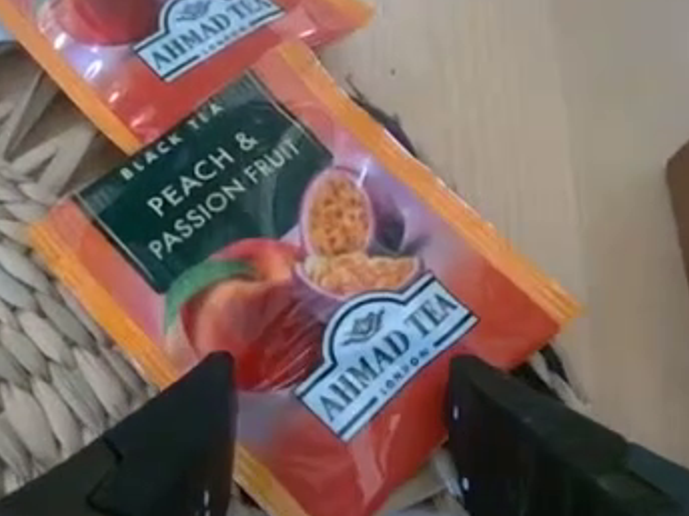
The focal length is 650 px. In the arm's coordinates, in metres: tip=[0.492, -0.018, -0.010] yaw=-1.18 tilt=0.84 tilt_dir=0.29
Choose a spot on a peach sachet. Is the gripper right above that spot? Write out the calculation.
Peach sachet: at (303, 293)
Where the gripper would land: (334, 403)
Gap right in the image ≈ -0.006 m
Gap up in the image ≈ 0.018 m
Image right, in the arm's axes = (cos(yaw), sin(yaw)) = (cos(-1.18), sin(-1.18)) = (0.381, -0.925)
Image up, in the arm's axes = (-sin(yaw), cos(yaw)) = (0.925, 0.381)
Move = gap right × image right + gap up × image up = -0.006 × (0.381, -0.925) + 0.018 × (0.925, 0.381) = (0.014, 0.012) m
Goal = tip + move = (0.492, -0.018) + (0.014, 0.012) = (0.506, -0.006) m
Distance to move = √(0.014² + 0.012²) = 0.018 m
Lined up (within 0.02 m)? 0.018 < 0.02, so yes
